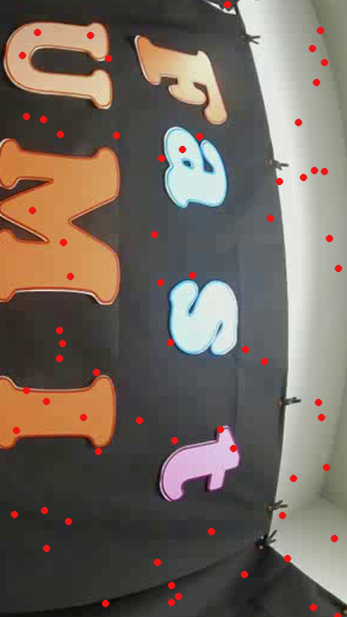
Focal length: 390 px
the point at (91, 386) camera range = 0.85m
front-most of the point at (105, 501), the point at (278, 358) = the point at (105, 501)
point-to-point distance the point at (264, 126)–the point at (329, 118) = 0.98m
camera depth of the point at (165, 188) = 1.01m
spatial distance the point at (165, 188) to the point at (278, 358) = 0.72m
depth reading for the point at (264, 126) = 1.34m
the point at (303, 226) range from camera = 1.70m
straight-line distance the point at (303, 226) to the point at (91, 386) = 1.35m
